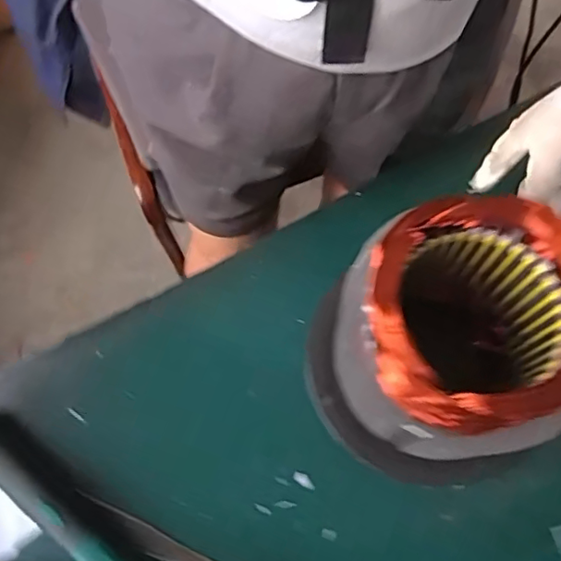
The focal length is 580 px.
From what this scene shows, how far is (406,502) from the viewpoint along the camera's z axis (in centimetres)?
44.6

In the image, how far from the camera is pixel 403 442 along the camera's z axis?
1.337ft

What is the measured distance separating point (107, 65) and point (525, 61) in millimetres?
651

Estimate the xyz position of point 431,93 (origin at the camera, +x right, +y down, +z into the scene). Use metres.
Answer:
(0.125, -0.154, 0.476)

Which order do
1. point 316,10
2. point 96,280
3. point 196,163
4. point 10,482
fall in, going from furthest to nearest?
point 96,280, point 196,163, point 10,482, point 316,10

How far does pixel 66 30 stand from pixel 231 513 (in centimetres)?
85.6

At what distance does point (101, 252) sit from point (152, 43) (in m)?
0.98

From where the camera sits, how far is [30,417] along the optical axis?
47.8 centimetres

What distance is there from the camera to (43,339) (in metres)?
1.32

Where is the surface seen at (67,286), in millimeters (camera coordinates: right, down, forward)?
(-491, 15, 1360)

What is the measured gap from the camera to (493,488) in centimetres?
44.4

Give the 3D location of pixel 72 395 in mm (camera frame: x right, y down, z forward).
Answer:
(-170, 95, 480)

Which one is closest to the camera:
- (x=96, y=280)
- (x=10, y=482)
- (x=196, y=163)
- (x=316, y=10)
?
(x=316, y=10)

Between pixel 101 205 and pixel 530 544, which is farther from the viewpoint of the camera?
pixel 101 205

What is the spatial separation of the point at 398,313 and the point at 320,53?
0.646ft

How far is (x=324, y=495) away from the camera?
45.0 centimetres

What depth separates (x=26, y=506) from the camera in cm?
42.6

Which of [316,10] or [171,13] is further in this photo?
[171,13]

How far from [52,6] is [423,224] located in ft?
2.77

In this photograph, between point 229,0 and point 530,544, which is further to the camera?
point 530,544

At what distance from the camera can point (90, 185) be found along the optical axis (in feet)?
4.70

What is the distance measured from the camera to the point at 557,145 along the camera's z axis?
43.4 cm

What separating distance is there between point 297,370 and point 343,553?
0.14 meters
